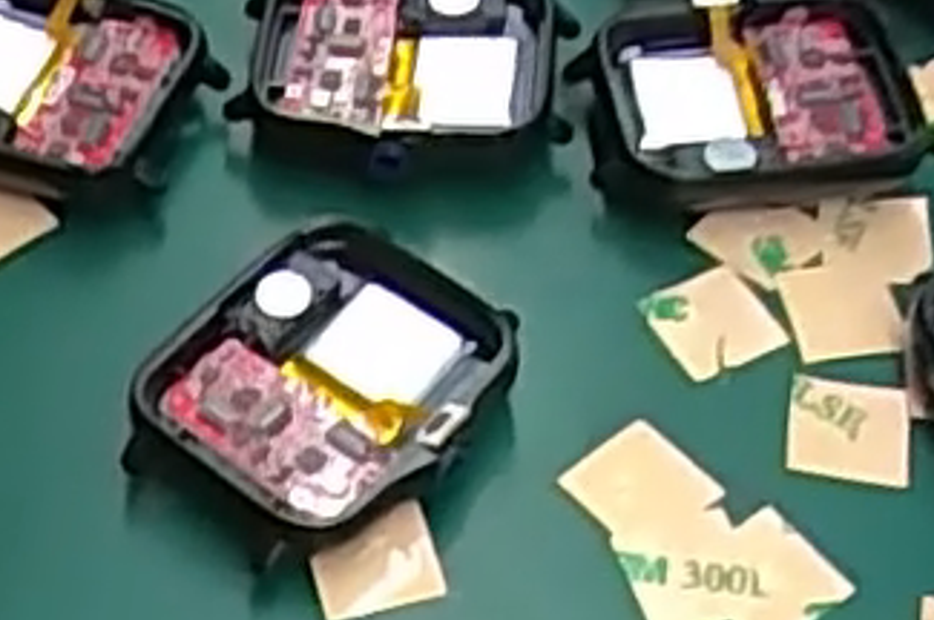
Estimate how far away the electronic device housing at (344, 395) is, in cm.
23.2
